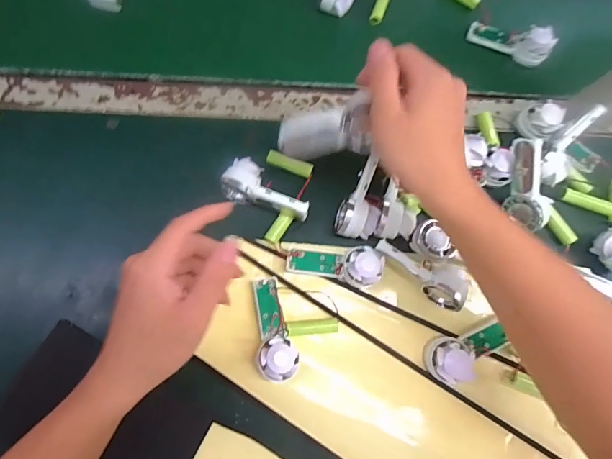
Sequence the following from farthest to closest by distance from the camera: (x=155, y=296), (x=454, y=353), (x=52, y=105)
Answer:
(x=52, y=105) > (x=454, y=353) > (x=155, y=296)

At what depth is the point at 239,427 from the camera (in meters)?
0.383

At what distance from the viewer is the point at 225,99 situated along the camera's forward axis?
44.8 centimetres

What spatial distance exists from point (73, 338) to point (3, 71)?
1.055 ft

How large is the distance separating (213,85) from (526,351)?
0.396m

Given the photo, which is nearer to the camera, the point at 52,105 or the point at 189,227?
the point at 189,227

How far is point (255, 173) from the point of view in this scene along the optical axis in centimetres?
40.4

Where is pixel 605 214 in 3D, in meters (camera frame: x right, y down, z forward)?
(0.305, -0.018, 0.444)

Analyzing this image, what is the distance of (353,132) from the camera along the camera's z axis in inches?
12.93

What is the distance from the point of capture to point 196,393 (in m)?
0.376

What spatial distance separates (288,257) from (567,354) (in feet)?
0.745

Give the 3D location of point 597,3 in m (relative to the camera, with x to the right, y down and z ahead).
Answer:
(0.435, -0.342, 0.621)

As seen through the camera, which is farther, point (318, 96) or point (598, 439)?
point (318, 96)

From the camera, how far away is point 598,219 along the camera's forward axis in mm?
453

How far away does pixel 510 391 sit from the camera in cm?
39.8

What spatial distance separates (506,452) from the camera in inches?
15.84

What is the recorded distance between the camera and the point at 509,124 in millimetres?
468

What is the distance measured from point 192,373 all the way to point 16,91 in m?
0.370

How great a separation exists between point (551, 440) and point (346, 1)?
1.637 feet

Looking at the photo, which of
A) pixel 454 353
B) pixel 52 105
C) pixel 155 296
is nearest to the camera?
pixel 155 296

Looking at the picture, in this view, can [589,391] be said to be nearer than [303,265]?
Yes

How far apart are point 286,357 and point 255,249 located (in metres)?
0.109

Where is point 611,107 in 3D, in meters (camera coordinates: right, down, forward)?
(0.303, -0.124, 0.422)
